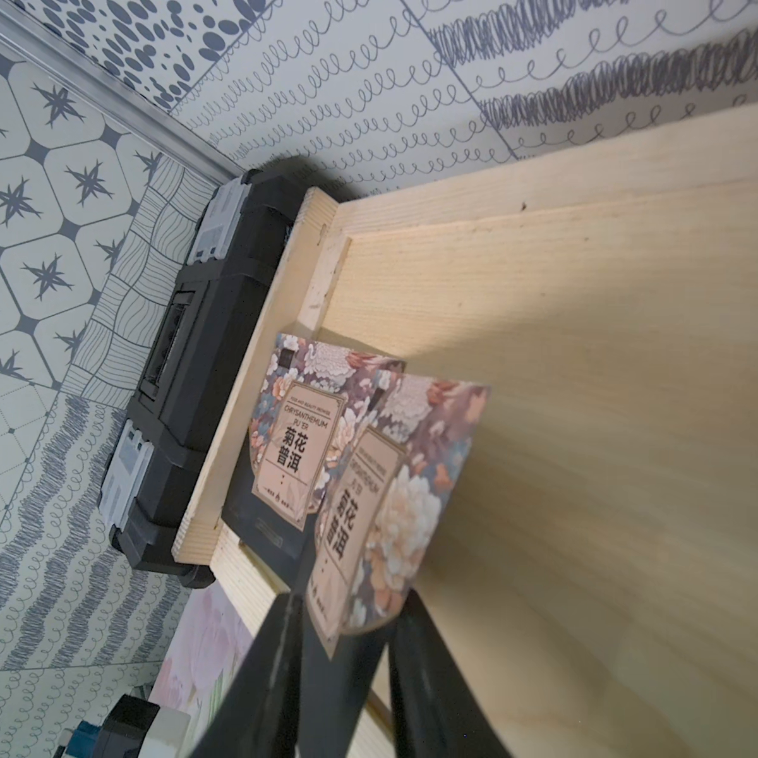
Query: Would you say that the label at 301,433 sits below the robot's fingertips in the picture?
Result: No.
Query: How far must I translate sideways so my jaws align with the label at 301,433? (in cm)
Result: It's 1.7 centimetres left.
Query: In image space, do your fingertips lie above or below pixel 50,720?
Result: In the photo, the fingertips are above pixel 50,720.
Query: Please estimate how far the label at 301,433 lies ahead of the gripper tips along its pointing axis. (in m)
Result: About 0.084 metres along the axis.
